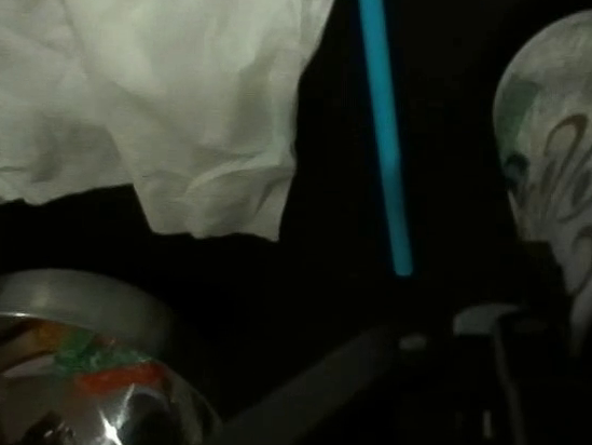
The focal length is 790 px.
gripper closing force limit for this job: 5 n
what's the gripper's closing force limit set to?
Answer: 5 n
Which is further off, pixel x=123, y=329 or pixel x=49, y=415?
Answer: pixel x=49, y=415
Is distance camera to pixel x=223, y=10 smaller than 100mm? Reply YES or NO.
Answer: NO
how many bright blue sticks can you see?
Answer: there is one bright blue stick.
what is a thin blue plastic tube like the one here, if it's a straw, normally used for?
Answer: sipping drinks
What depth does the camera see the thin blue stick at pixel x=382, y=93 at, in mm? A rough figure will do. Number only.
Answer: 249
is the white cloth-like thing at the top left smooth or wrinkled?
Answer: it's wrinkled.
